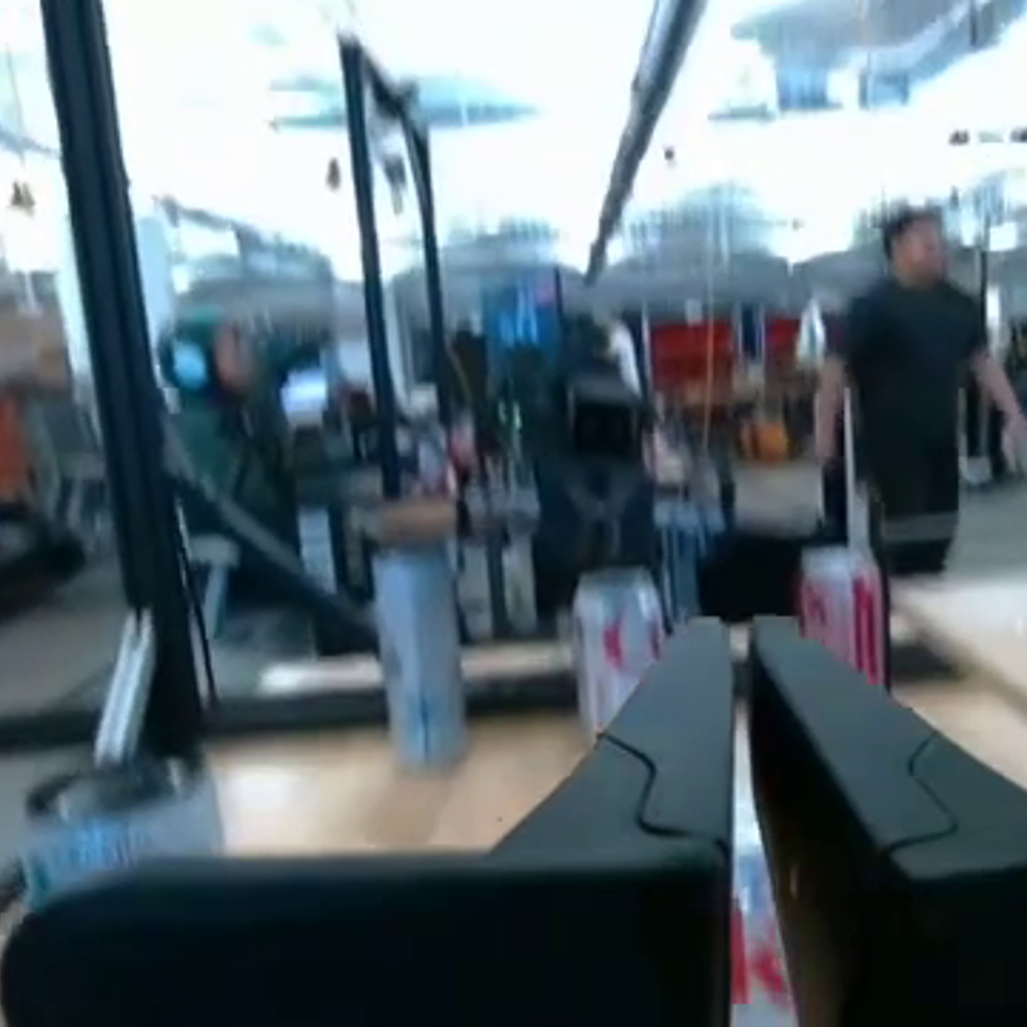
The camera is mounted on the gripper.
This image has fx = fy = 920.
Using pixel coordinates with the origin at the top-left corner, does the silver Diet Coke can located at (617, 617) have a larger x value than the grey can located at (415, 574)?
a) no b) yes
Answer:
b
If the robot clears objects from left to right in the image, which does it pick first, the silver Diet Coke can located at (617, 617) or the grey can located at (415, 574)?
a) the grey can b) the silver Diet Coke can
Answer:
a
